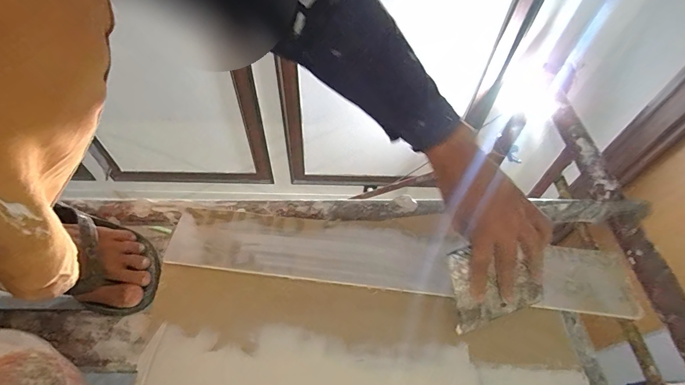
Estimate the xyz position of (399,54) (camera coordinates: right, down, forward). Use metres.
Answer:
(0.059, -0.145, 0.366)

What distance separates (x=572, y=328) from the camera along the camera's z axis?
1.464 feet

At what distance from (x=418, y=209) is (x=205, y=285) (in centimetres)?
32.2

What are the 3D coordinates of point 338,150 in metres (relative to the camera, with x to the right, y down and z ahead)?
(-0.025, -0.223, 1.826)

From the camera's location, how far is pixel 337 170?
6.396ft

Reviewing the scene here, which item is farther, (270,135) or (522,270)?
(270,135)

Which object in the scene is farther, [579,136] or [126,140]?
[126,140]

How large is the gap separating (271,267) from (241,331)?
8.2 centimetres

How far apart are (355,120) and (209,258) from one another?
1.265 meters

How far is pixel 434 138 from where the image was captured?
0.380 m

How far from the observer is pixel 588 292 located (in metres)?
0.451

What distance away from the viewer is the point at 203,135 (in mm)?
1782

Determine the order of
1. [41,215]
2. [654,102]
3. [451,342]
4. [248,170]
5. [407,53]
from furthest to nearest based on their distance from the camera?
[248,170]
[654,102]
[451,342]
[407,53]
[41,215]

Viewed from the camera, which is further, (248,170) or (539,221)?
(248,170)

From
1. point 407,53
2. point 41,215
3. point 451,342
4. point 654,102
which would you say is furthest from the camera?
point 654,102

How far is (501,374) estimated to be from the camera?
0.400 meters

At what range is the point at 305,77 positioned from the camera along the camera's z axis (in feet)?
4.787

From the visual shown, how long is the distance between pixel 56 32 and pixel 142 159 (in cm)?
200.4

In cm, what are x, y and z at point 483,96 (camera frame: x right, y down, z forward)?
(58.1, -39.8, 145.1)

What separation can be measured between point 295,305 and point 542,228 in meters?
0.294

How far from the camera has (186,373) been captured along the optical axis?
379mm

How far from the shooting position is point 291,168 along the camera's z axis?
1.933 m

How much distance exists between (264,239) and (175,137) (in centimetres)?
159.4
